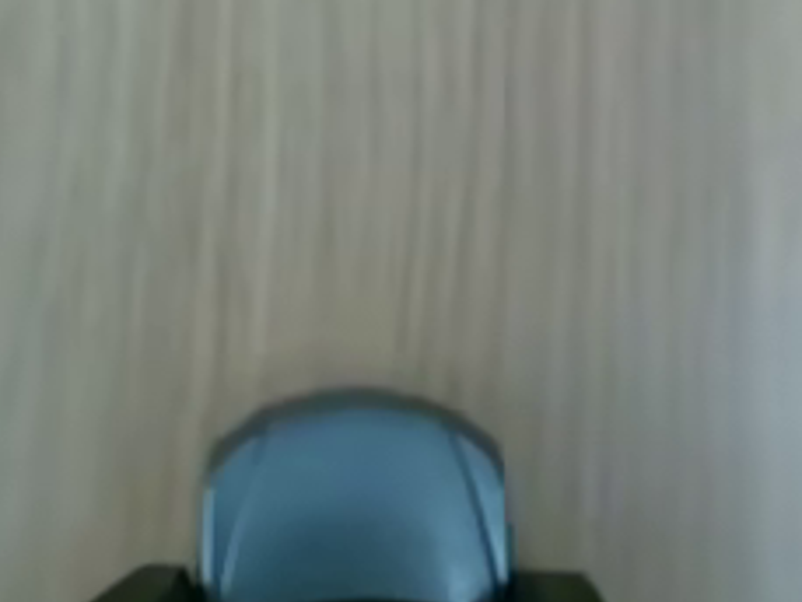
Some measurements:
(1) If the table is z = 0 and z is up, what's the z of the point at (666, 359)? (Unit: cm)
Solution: It's 0.0 centimeters up.
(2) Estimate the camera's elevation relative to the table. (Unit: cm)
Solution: It's 13.6 centimeters up.
